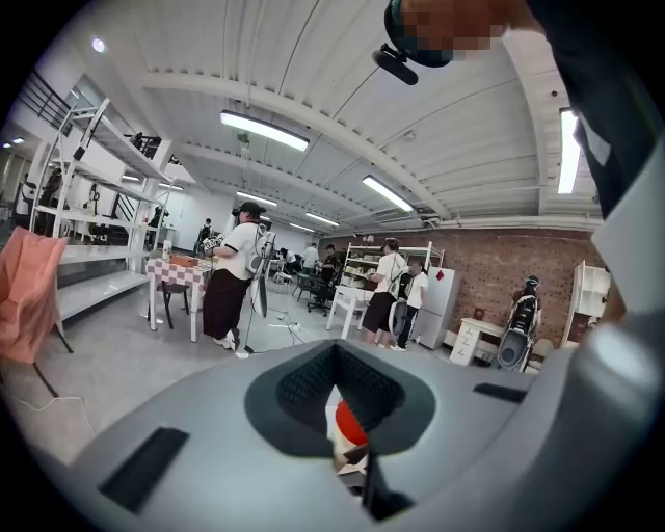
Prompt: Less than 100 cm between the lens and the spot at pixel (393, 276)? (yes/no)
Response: no

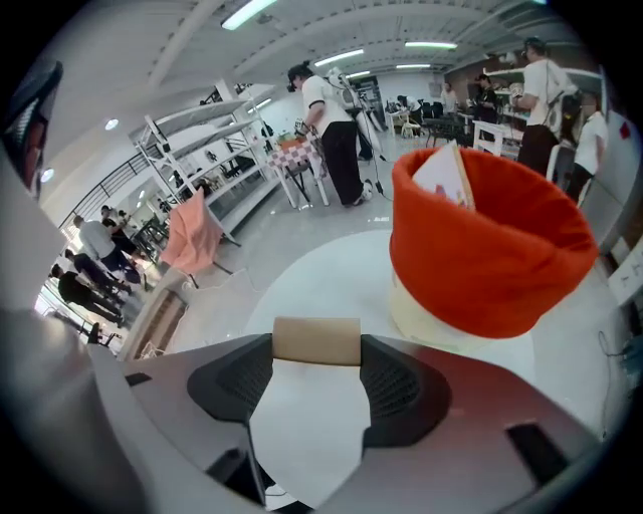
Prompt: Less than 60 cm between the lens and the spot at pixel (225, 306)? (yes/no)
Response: no

